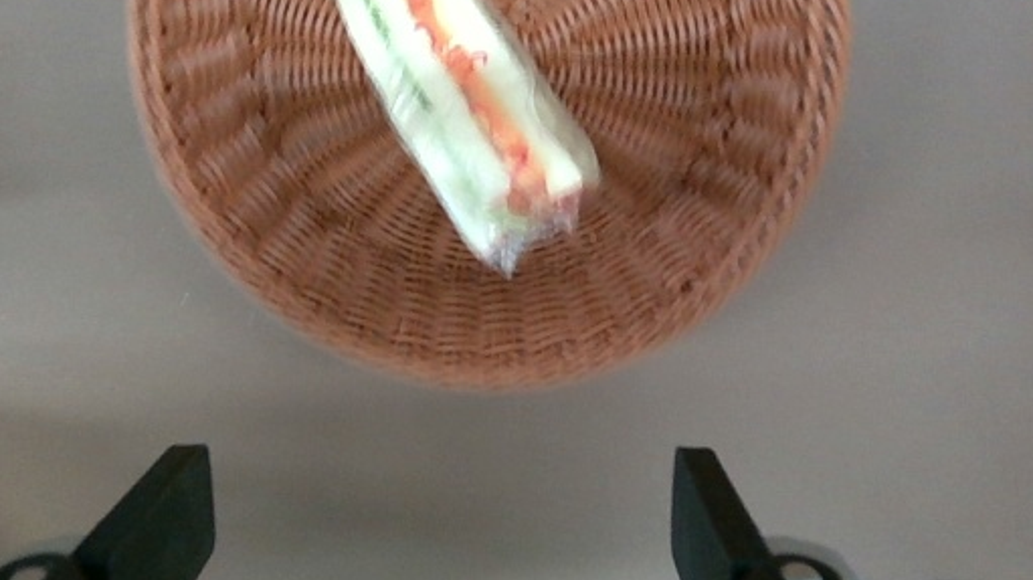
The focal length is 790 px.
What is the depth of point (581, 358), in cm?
36.4
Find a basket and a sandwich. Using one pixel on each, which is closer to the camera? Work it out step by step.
Basket: pixel (197, 176), depth: about 34.3 cm
Sandwich: pixel (461, 95), depth: about 28.1 cm
Depths: 28.1 < 34.3
Closer: sandwich
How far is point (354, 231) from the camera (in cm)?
39.2
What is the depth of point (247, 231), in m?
0.356
